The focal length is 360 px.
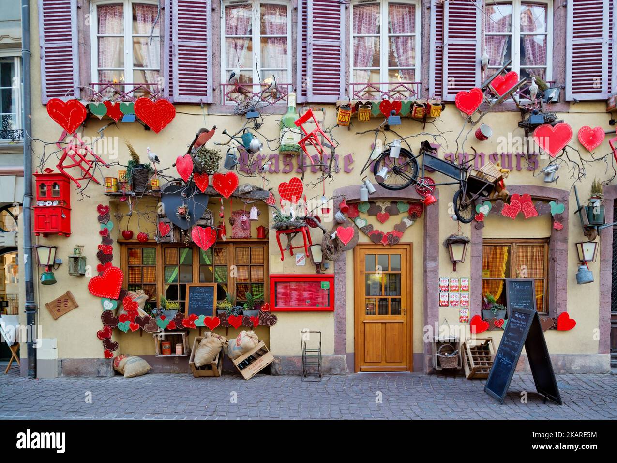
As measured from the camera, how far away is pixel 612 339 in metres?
6.53

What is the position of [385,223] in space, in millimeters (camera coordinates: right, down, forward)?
(1367, -142, 6339)

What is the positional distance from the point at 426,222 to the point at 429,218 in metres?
0.10

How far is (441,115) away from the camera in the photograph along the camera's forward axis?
20.2ft

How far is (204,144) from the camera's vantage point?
580cm

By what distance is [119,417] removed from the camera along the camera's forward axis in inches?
183

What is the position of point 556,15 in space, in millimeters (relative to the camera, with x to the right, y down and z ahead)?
(4286, -3724, 6208)

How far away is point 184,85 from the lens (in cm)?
615

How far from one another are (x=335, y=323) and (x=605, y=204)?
5.03 meters

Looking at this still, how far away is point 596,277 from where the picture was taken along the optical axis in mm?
6169

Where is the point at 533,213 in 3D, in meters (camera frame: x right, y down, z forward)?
(3.80, -0.30, 6.08)

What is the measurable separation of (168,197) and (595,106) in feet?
24.3

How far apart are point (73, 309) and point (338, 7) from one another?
692 centimetres

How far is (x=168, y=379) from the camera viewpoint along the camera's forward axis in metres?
5.97

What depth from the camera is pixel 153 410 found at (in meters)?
4.78

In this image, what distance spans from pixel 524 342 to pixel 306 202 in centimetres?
384

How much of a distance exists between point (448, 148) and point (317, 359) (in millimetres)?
4241

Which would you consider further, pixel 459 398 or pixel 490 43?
pixel 490 43

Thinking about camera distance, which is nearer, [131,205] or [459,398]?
[459,398]

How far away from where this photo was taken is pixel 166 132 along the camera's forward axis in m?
6.18

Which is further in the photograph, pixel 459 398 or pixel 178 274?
pixel 178 274
